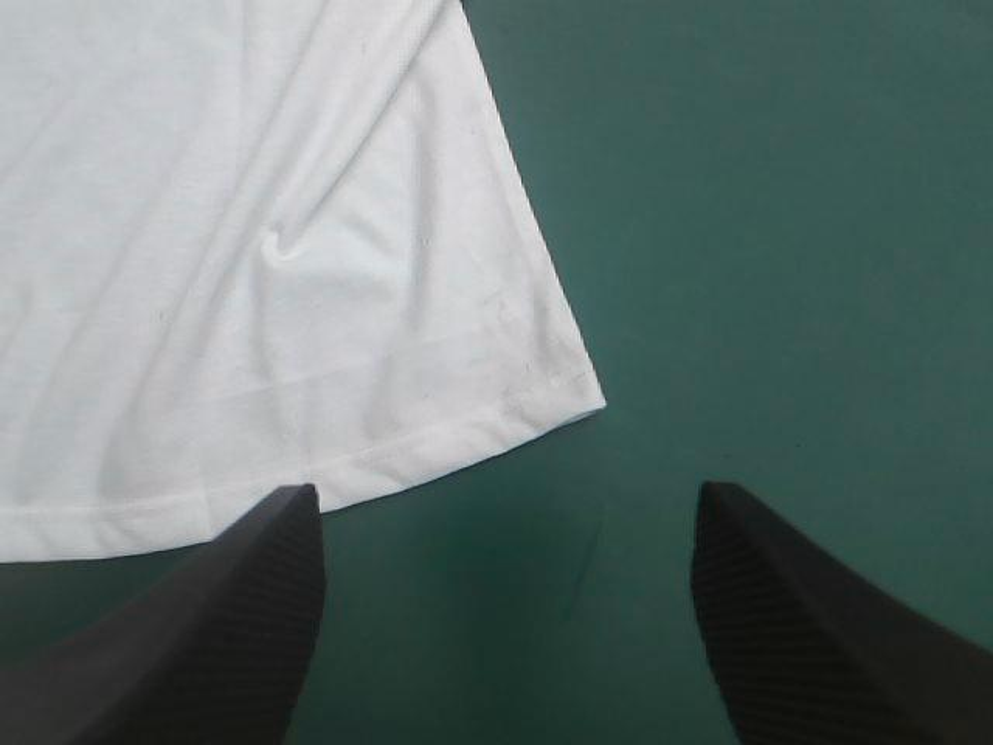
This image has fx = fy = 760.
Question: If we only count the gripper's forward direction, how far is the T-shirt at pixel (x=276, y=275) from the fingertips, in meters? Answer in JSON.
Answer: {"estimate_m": 0.211}

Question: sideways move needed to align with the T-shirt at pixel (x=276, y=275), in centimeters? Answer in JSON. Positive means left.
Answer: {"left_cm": 9.5}

